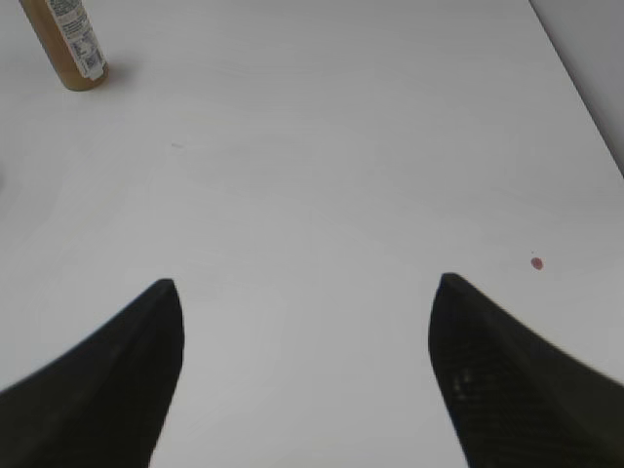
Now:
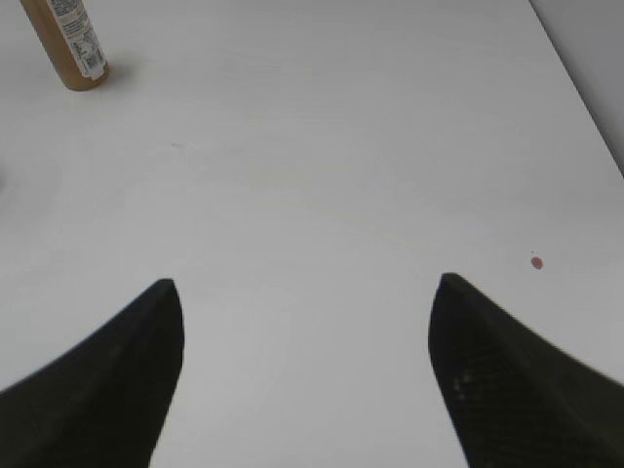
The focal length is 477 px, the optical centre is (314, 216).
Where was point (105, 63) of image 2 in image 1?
[105, 64]
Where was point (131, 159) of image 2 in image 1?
[130, 159]
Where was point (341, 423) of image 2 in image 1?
[340, 424]
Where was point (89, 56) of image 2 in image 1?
[88, 56]
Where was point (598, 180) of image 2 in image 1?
[598, 181]
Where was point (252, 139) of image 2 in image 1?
[251, 140]
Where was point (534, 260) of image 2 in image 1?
[534, 261]
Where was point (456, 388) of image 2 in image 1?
on the gripper
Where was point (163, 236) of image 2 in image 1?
[162, 236]
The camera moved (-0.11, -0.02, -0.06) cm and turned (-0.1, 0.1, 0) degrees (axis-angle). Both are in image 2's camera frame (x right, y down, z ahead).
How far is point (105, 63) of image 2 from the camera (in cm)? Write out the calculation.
Match in image 1: (105, 64)
Lens distortion: small
Corrected for the turn = (105, 64) rotated by (0.1, -0.1, 0) degrees = (104, 63)
Disparity in x = 104 - 105 = -1 px, too small to triangulate
Depth by eye ≈ 50.7 cm
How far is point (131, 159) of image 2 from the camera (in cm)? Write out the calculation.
Match in image 1: (130, 159)
Lens distortion: small
Corrected for the turn = (130, 159) rotated by (0.1, -0.1, 0) degrees = (129, 158)
Disparity in x = 129 - 131 = -2 px, too small to triangulate
Depth by eye ≈ 44.7 cm
